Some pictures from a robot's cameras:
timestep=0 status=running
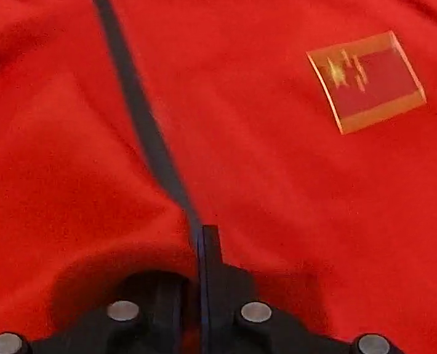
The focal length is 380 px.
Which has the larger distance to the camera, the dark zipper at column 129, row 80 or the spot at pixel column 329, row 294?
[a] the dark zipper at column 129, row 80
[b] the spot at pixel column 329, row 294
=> a
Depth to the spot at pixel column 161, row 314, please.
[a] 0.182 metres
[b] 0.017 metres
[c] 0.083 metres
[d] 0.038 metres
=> c
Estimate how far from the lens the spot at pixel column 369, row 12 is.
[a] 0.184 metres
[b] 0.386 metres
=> a
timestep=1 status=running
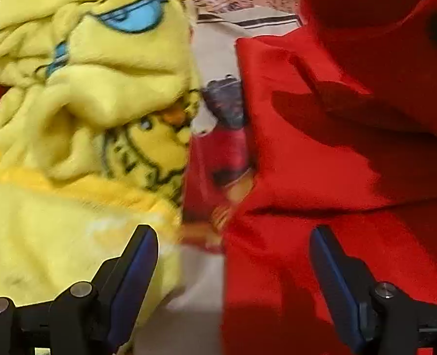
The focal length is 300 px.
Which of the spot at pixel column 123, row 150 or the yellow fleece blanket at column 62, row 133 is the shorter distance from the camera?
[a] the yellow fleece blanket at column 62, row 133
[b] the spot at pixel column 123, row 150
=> a
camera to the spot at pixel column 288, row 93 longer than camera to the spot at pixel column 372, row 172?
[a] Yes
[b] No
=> a
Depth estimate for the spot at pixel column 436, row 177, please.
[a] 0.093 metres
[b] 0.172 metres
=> b
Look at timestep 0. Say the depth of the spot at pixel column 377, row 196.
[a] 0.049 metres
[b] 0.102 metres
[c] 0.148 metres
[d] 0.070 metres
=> c
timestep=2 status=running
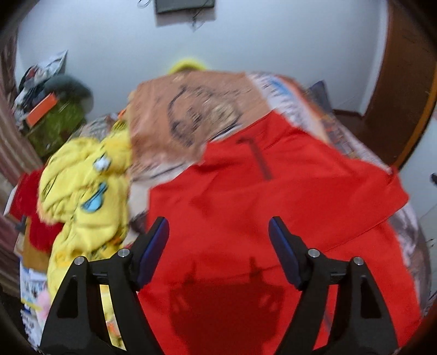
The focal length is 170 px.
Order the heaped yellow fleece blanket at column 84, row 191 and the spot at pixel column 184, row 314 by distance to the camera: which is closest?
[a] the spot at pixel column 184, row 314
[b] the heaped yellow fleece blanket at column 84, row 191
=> a
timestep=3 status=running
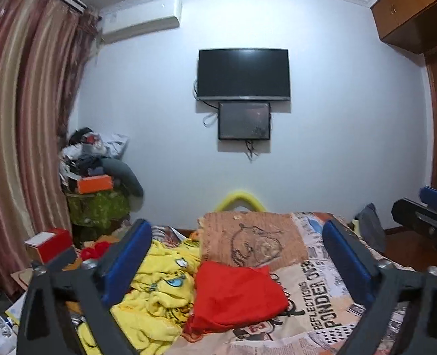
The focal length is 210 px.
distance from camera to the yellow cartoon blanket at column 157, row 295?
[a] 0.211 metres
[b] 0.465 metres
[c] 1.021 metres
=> b
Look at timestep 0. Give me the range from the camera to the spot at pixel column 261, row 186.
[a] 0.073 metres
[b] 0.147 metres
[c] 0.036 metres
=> b
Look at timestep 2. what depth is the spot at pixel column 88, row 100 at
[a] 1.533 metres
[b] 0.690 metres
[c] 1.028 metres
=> c
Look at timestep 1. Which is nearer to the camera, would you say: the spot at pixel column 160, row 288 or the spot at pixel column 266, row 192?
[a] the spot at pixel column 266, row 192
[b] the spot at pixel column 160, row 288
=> b
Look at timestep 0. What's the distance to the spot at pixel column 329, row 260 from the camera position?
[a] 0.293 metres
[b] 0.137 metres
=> b
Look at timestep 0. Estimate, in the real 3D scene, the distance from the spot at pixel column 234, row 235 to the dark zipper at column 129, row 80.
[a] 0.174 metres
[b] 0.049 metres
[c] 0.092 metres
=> c
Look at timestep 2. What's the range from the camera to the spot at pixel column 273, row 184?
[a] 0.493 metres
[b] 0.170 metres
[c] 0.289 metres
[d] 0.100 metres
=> c
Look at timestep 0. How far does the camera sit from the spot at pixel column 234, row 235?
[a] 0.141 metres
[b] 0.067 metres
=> a
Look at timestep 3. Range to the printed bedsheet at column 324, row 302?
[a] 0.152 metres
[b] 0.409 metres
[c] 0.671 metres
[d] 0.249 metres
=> b
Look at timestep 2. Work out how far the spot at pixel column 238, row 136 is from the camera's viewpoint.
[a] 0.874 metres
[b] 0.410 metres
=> b
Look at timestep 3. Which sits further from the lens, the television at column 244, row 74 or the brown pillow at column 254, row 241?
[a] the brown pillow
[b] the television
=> b
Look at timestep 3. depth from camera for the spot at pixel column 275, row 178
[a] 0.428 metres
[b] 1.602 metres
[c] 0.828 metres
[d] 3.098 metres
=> b
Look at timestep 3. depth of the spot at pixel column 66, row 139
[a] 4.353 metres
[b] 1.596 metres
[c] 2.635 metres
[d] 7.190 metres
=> b
